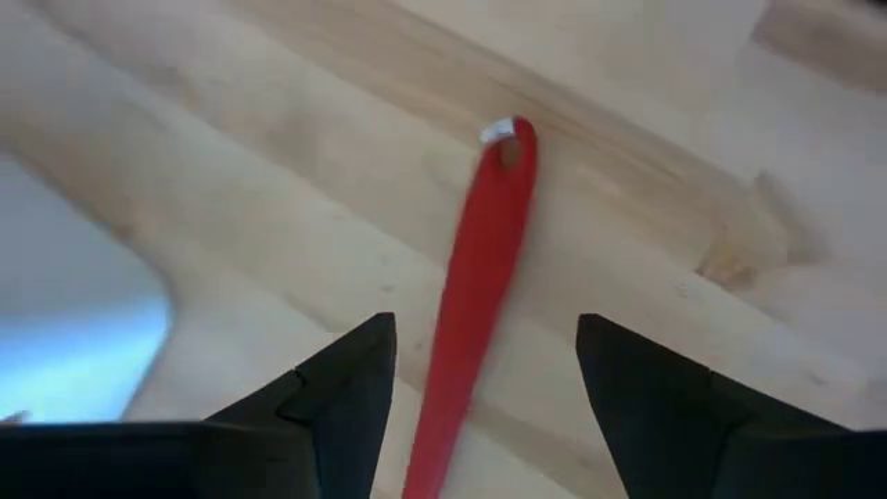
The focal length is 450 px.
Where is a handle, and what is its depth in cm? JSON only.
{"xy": [485, 264], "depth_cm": 16.0}
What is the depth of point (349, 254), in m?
0.18
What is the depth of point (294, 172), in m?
0.18
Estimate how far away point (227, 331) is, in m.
0.19
